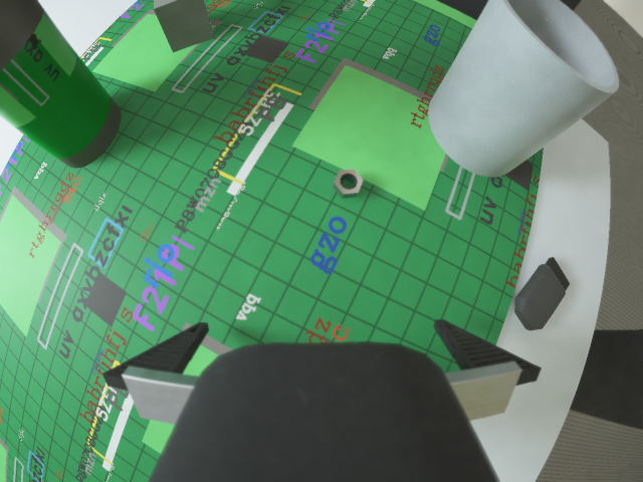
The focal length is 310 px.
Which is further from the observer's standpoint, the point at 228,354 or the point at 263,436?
the point at 228,354

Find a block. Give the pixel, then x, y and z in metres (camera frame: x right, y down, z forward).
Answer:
(184,22), at (-0.089, -0.142, 0.151)

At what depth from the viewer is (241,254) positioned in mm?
146

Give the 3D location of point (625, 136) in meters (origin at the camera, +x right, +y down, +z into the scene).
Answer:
(1.975, -0.682, 1.217)

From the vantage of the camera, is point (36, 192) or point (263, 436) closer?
point (263, 436)

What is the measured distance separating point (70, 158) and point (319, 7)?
0.663 feet

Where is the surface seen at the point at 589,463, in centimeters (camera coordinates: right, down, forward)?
(131.2, 109.0, 80.5)

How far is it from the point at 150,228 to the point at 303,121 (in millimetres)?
102

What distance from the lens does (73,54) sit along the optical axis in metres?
0.101

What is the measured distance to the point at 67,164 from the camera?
14.4 centimetres

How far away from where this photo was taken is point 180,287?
5.53 inches

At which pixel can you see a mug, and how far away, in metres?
(518, 84), 0.095 metres

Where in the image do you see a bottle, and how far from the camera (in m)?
[51,87], 0.093 m

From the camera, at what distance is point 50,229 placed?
5.56 inches

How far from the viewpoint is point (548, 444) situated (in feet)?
0.433

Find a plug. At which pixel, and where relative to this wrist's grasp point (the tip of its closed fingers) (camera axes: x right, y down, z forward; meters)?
(541, 295), offset (0.124, -0.007, 0.011)

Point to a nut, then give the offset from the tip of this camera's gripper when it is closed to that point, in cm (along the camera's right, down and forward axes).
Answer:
(348, 176), offset (1.4, -7.1, 2.4)

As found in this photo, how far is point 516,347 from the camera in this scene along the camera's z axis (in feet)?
0.476

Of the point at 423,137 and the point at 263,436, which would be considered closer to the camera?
the point at 263,436

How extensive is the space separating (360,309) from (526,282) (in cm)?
10.1

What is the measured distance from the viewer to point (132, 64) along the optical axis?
169mm

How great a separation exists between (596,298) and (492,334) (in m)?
0.103
